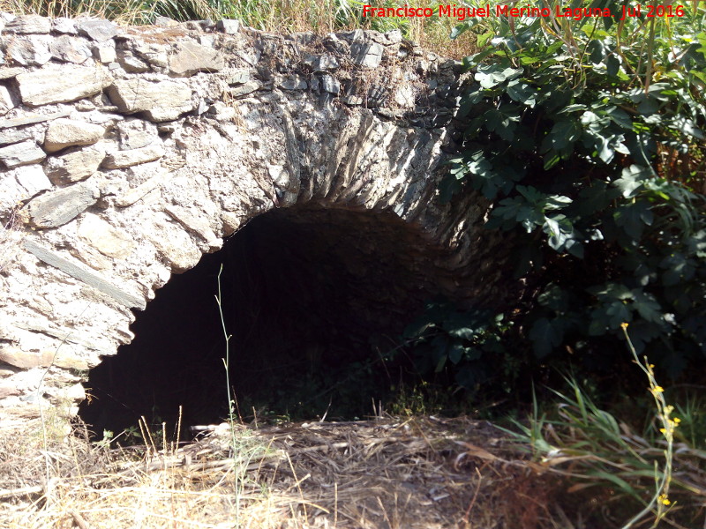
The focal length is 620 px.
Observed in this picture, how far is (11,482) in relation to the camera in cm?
229

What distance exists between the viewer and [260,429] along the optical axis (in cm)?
304

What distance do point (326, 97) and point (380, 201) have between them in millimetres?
595

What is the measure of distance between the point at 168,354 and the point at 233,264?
900mm

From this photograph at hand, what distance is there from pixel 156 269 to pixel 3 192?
0.66 metres

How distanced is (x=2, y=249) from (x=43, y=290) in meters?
0.22

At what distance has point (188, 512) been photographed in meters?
2.22

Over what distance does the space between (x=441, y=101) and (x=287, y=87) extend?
34.9 inches

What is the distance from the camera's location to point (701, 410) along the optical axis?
8.20ft

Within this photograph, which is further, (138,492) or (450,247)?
(450,247)

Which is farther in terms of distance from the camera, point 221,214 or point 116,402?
point 116,402

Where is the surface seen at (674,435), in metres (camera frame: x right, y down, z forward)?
(1.15, 0.62, 2.21)

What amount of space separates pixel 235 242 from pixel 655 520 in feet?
11.3

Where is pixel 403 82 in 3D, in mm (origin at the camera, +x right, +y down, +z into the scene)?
(266, -956, 3234)

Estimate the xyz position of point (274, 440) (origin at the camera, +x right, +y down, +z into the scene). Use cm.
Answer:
(-36, 81, 282)

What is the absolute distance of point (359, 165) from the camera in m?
3.13

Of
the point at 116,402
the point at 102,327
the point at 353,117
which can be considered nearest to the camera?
the point at 102,327

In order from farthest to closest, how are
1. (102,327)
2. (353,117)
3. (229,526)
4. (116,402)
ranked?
1. (116,402)
2. (353,117)
3. (102,327)
4. (229,526)

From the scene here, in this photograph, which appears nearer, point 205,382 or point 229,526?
point 229,526

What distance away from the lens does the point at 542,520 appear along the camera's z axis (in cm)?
214

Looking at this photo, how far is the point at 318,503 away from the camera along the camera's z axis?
7.72 ft

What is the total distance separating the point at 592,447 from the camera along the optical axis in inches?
86.3

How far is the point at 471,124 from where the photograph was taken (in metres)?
3.18
